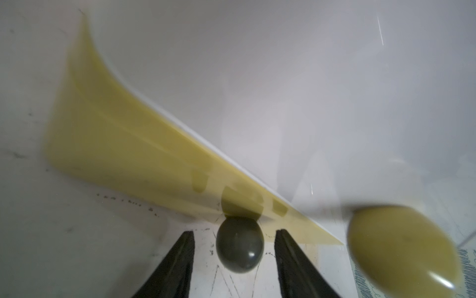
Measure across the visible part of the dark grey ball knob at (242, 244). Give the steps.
Actual span ≈ 2.7 cm
Edges: (216, 244), (264, 244)
Apparent span = 264 − 216 = 48 px
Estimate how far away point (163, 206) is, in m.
0.102
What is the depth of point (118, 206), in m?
0.085
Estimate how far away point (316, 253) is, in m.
0.292
